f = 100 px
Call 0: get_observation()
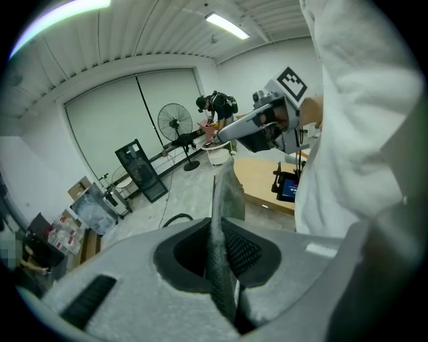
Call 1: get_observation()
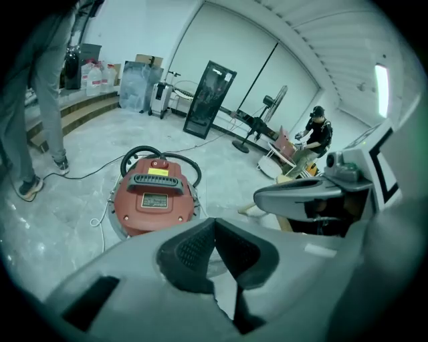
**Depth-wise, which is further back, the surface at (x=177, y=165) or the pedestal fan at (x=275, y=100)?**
the pedestal fan at (x=275, y=100)

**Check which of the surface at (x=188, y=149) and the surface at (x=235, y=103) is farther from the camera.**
the surface at (x=235, y=103)

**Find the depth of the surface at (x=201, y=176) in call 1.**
1.01 m

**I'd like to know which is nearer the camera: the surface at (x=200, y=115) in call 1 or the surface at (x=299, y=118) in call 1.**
the surface at (x=200, y=115) in call 1

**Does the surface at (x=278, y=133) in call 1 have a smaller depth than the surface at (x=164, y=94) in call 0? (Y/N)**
N

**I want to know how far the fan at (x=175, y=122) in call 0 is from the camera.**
1.94 m

